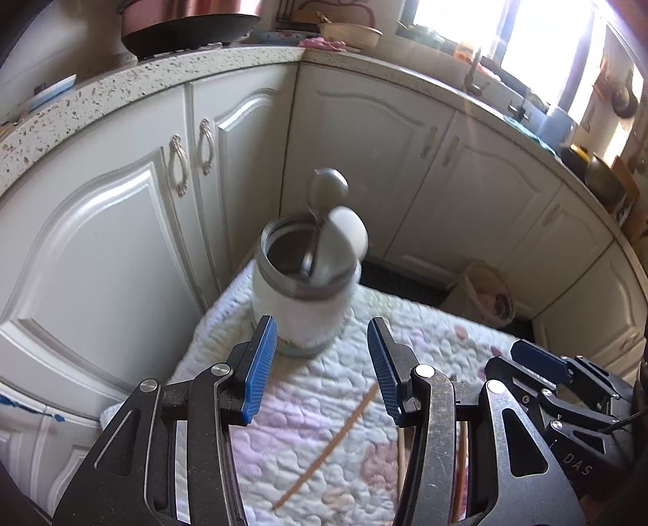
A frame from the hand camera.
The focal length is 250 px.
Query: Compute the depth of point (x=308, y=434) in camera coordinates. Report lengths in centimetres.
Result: Looks like 20.9 cm.
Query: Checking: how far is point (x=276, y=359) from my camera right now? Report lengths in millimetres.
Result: It's roughly 256 mm from the lens.
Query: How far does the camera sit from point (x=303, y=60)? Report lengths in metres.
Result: It's about 0.510 m away.
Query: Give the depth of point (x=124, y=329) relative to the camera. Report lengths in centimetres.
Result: Its depth is about 30.2 cm.
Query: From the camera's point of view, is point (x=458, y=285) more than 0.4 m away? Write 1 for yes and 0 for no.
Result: 1
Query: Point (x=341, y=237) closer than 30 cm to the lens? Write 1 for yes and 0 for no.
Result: 1
